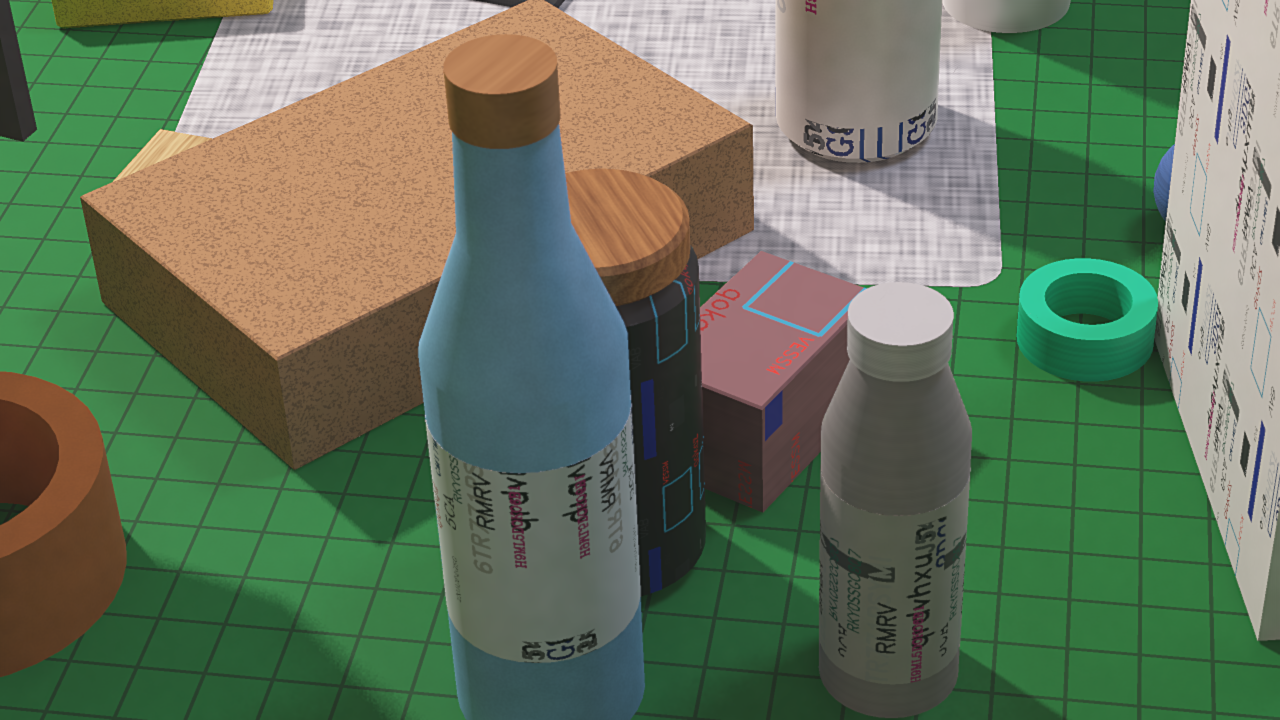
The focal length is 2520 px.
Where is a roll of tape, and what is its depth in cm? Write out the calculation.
Position in the image: (1085, 342)
Endpoints: (1018, 315), (1155, 324)
Apparent span = √((1155 − 1018)² + (324 − 315)²) = 137 px
Physical span ≈ 4.9 cm
Distance = focal length × physical span ÷ apparent span = 2520 × 4.9 ÷ 137 = 90.1 cm
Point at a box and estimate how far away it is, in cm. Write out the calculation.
Position in the image: (769, 374)
Endpoints: (723, 495), (797, 264)
Apparent span = √((797 − 723)² + (495 − 264)²) = 243 px
Physical span ≈ 8.9 cm
Distance = focal length × physical span ÷ apparent span = 2520 × 8.9 ÷ 243 = 92.3 cm
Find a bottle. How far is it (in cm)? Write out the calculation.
Position in the image: (529, 415)
Endpoints: (422, 384), (628, 373)
Apparent span = √((628 − 422)² + (384 − 373)²) = 206 px
Physical span ≈ 5.8 cm
Distance = focal length × physical span ÷ apparent span = 2520 × 5.8 ÷ 206 = 71.0 cm
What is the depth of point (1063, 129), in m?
1.048
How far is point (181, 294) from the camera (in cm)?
90.5
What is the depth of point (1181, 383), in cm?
89.3
